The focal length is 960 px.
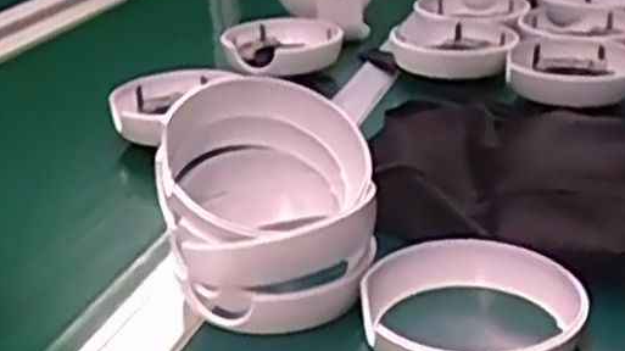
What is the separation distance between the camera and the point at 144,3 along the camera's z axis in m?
1.382

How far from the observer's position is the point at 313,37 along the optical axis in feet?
3.170

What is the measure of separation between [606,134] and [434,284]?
159 millimetres

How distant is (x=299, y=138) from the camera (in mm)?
586

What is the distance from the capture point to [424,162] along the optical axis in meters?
0.619

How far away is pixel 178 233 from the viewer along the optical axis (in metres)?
0.528

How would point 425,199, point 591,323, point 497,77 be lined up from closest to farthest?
point 591,323, point 425,199, point 497,77

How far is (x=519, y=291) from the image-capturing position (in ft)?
1.799

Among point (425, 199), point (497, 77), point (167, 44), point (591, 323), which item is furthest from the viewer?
point (167, 44)

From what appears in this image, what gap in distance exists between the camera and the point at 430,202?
59.8cm

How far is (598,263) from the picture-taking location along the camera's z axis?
53.8cm

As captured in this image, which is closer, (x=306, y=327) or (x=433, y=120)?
(x=306, y=327)

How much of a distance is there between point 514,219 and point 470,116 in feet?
0.354

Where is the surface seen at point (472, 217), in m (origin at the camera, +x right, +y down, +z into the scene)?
(0.098, 0.026, 0.587)

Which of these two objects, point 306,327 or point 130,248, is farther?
point 130,248

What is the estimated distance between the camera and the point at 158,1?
138.7cm

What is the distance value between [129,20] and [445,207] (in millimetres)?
889

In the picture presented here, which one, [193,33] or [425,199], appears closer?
[425,199]

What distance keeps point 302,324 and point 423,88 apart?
1.262 ft

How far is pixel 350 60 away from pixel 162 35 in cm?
46.1

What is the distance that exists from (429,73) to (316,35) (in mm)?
139

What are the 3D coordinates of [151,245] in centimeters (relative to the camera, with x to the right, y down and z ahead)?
(-10.2, 4.5, 61.5)

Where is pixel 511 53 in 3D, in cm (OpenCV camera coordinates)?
(18.1, -11.1, 86.9)
